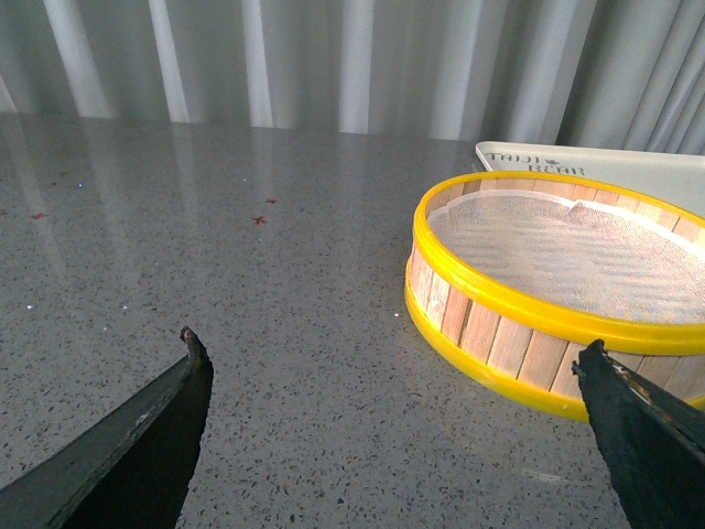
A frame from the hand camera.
| lateral move to align with the steamer basket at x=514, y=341 (centimetres; positive means right) | 7.9 |
